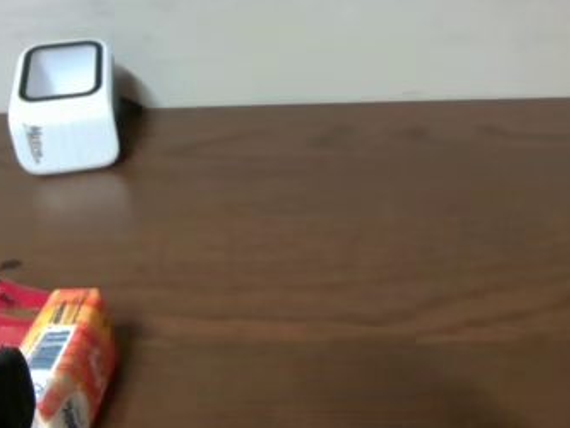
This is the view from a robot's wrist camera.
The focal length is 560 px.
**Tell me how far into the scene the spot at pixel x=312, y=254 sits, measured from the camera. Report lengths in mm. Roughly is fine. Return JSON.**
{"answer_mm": 383}

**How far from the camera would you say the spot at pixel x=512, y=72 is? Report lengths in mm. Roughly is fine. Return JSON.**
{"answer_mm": 565}

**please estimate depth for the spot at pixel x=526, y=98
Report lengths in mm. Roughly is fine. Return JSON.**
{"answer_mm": 578}

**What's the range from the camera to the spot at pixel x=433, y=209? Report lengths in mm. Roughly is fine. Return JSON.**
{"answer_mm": 418}

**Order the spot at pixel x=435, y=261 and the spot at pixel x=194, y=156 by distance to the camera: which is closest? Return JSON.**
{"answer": "spot at pixel x=435, y=261"}

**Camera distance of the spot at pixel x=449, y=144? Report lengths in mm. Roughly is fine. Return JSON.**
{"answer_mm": 504}

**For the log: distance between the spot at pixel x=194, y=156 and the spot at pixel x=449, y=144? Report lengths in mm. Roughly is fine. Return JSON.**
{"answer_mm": 235}

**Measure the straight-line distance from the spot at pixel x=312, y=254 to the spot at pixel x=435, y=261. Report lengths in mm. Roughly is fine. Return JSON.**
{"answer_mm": 83}

